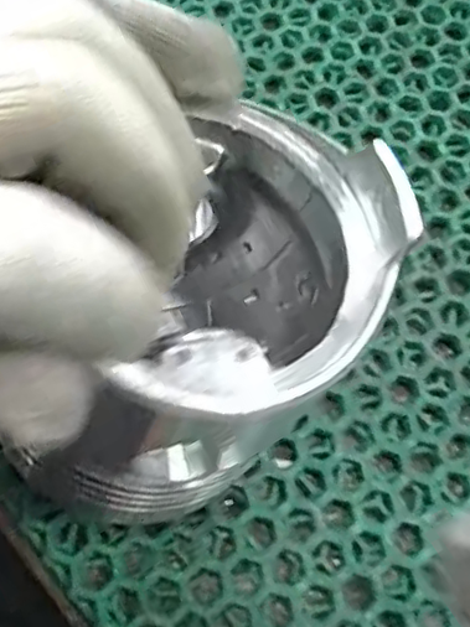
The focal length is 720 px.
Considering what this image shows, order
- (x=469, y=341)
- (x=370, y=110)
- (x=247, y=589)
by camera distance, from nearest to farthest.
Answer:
(x=247, y=589) → (x=469, y=341) → (x=370, y=110)

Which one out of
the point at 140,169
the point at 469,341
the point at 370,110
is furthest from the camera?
the point at 370,110

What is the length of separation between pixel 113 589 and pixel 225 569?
0.106ft

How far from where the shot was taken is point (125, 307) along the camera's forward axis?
0.12 m

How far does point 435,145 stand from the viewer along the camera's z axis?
26.7cm

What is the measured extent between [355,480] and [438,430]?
0.03m

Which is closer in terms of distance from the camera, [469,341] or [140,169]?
[140,169]

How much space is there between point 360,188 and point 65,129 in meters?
0.08

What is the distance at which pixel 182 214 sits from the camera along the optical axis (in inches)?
5.58

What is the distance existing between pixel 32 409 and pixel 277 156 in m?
0.09

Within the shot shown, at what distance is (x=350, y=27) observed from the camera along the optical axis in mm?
284

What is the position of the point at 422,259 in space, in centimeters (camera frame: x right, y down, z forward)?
(6.4, -1.9, 25.2)

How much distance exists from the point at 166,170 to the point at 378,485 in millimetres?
137

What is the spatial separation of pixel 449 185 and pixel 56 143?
18.1cm

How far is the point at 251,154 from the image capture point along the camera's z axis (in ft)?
0.60

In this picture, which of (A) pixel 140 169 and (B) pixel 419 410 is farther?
(B) pixel 419 410

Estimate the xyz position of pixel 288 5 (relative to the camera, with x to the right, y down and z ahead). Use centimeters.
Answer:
(2.2, -12.8, 28.7)

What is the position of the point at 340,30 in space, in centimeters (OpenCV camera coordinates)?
(4.3, -11.5, 28.3)

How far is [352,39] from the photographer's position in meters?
0.28

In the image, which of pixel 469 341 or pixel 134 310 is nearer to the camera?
pixel 134 310

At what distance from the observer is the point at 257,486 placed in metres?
0.23

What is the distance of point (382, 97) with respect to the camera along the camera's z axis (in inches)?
10.76

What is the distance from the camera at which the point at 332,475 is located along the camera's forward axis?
23.0cm
